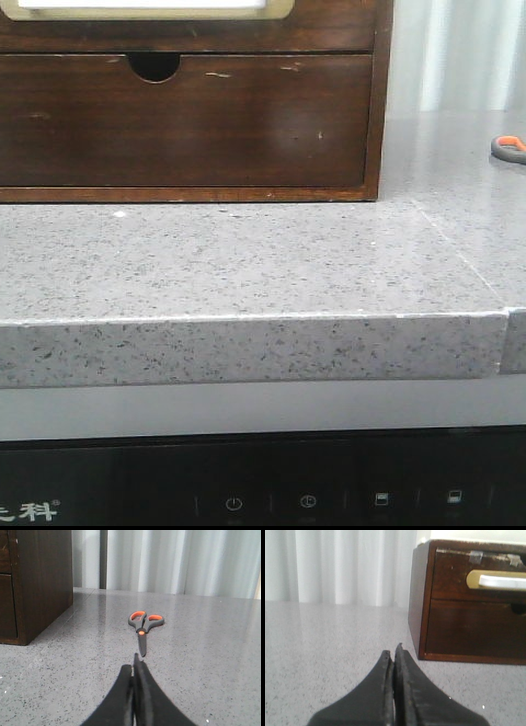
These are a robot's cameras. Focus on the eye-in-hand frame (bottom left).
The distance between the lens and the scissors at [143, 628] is 45.9 centimeters.
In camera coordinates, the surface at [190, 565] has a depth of 76.1 centimeters.
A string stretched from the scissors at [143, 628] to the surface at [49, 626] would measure 18.2 centimeters.
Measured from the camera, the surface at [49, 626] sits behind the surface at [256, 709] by 18.5 centimeters.
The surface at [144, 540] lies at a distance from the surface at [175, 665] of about 48.5 centimeters.
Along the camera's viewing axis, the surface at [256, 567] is 74.8 centimeters out.
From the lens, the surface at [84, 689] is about 28.7 centimeters away.
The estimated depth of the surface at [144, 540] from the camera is 71.4 centimeters.
